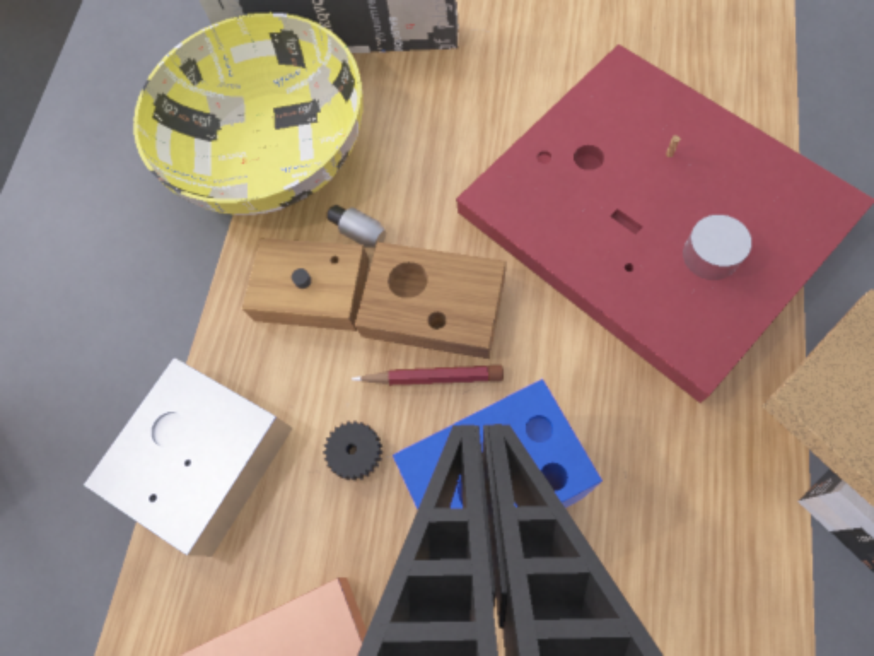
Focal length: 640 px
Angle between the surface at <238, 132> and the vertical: 90 deg
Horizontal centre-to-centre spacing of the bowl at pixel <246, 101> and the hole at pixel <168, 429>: 216 millimetres
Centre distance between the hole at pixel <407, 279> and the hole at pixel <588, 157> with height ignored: 145 millimetres
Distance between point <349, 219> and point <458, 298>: 93 millimetres
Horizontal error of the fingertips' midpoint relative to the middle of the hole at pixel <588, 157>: 238 millimetres
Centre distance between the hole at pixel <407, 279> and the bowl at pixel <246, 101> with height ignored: 160 millimetres
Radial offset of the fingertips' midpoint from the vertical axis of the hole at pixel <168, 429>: 190 millimetres
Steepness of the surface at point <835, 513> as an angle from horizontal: 90 deg
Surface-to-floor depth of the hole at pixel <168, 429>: 4 millimetres
